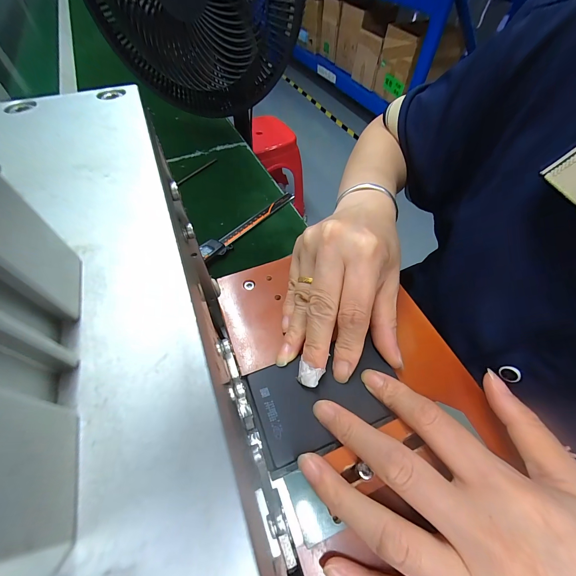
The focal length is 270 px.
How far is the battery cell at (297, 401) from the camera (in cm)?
16.8
